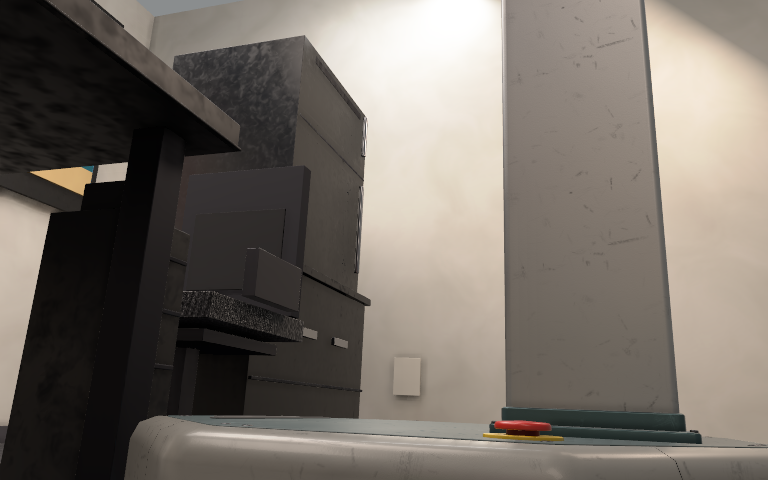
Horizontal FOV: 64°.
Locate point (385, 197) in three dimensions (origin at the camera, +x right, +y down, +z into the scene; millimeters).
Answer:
(9, -256, 3685)

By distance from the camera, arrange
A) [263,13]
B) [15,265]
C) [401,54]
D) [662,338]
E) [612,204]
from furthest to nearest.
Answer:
[263,13] → [401,54] → [15,265] → [612,204] → [662,338]

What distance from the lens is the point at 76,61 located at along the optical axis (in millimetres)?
795

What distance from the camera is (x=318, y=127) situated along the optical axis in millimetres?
2379

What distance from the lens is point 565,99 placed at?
0.508 meters

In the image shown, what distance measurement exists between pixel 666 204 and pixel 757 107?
682 mm

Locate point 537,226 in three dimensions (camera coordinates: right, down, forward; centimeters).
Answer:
(12.2, -1.1, 48.7)

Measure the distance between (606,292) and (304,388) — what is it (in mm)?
1813

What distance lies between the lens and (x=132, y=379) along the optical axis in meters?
0.878

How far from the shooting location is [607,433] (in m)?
0.422

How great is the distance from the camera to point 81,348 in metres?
0.914

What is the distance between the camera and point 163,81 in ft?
2.877

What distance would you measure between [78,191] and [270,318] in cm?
277.7

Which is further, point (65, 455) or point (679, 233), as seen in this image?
point (679, 233)

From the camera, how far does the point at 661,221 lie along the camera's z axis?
460mm

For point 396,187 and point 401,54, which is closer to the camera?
point 396,187

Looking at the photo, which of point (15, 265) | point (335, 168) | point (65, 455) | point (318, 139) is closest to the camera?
point (65, 455)

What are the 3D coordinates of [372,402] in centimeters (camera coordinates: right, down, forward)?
(-6.3, 89.5, 337.4)

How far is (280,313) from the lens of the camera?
178.5 cm

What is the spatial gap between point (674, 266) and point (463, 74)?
1643mm

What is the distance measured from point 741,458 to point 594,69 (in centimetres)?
30.9

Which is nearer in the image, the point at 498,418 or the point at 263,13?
the point at 498,418

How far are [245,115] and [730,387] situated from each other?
8.183 ft
